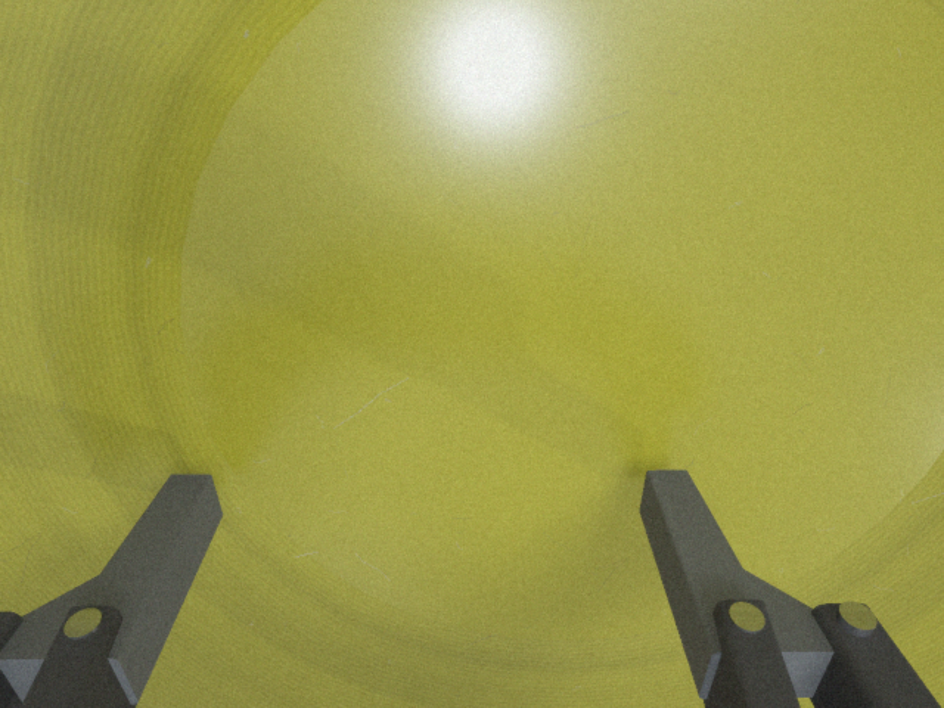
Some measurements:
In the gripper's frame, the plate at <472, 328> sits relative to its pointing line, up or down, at 3.1 centimeters up.
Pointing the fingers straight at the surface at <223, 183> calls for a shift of 3.1 centimeters left and 5.6 centimeters up.
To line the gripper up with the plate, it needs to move 0.8 centimeters right.
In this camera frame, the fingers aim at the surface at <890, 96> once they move up.
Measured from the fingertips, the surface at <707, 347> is 5.6 centimeters away.
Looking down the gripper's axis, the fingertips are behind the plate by 0.8 centimeters.
